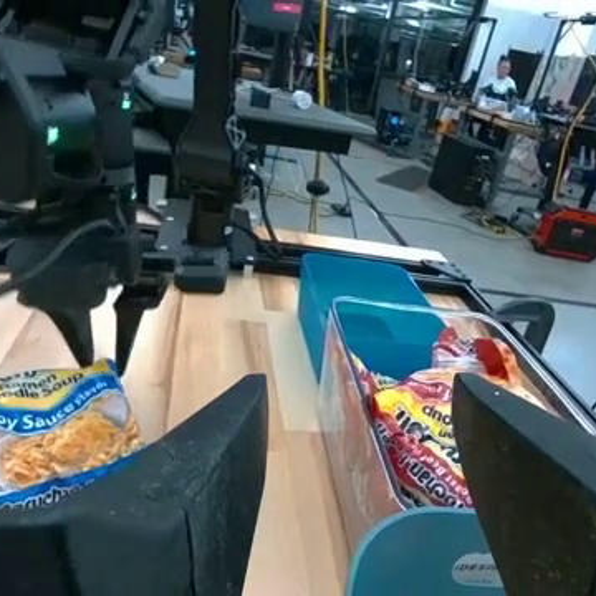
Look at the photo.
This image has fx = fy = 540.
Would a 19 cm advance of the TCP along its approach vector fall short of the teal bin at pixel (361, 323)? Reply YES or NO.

YES

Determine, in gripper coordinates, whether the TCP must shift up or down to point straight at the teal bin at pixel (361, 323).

down

